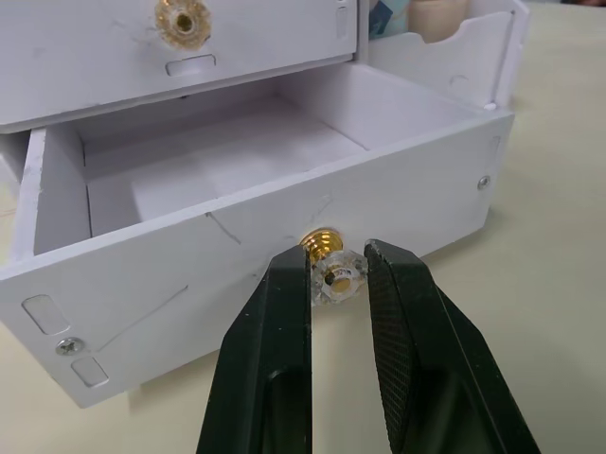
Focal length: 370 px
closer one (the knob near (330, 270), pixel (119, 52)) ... knob near (330, 270)
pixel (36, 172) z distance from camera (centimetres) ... 11
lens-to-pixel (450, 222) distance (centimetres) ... 13
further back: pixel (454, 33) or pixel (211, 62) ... pixel (454, 33)
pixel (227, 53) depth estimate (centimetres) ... 15
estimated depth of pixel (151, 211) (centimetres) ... 17
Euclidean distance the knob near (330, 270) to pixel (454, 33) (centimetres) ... 21
